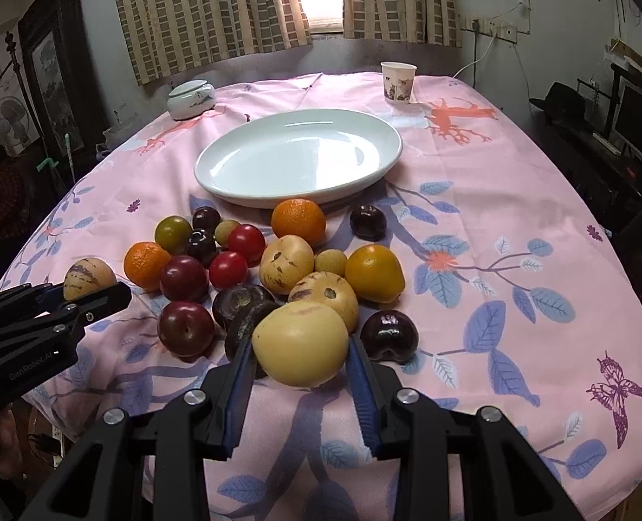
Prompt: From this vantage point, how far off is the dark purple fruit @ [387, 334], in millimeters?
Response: 160 millimeters

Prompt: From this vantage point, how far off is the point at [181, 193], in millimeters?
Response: 329 millimeters

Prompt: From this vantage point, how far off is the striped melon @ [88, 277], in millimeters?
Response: 133 millimeters

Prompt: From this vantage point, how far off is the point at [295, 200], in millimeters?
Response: 230 millimeters

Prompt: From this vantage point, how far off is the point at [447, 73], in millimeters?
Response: 969 millimeters

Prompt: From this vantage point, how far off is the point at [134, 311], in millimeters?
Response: 205 millimeters

